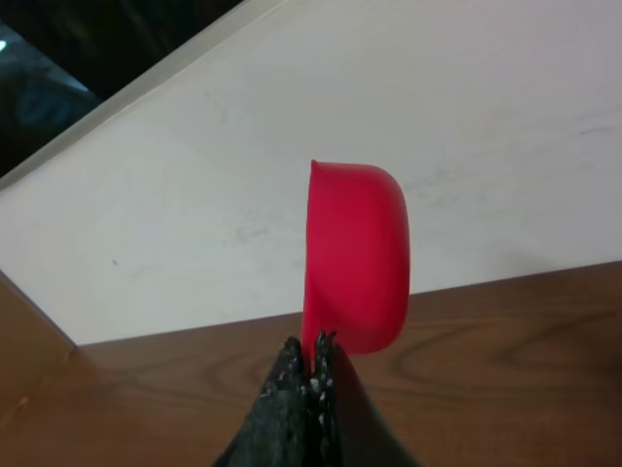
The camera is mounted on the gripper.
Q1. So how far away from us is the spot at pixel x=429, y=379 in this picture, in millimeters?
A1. It's roughly 413 millimeters from the lens.

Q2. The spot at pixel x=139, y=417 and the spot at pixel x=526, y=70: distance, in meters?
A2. Straight line: 0.636 meters.

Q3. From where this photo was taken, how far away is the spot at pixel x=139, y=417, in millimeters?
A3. About 599 millimeters.

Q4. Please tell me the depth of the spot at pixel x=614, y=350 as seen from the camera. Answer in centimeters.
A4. About 34.6 centimeters.

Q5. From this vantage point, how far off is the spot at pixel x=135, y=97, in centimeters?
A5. 50.5 centimeters, roughly.

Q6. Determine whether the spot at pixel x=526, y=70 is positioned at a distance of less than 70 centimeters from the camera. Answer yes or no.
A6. Yes

